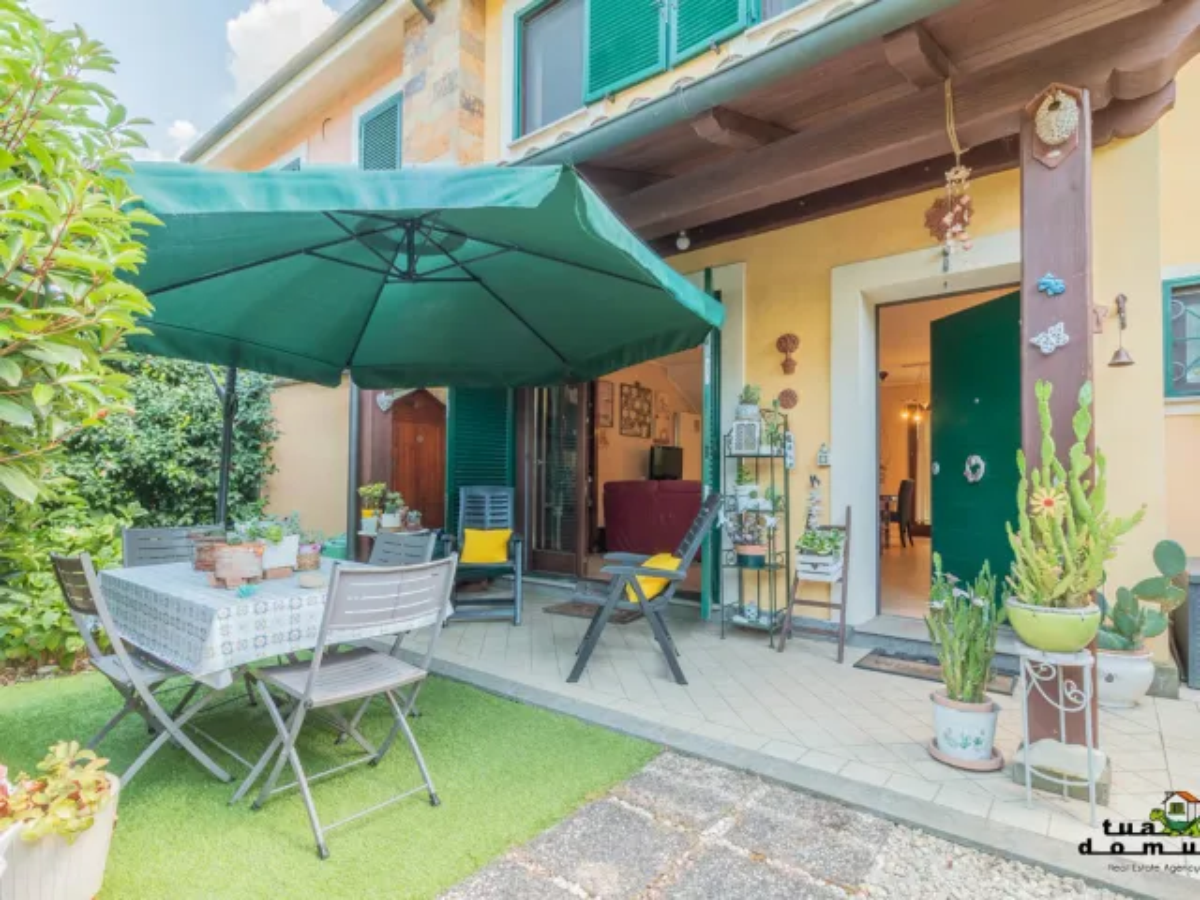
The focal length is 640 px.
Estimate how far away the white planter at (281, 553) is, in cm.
263.7
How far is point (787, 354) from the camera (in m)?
4.539
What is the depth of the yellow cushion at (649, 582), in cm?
361.5
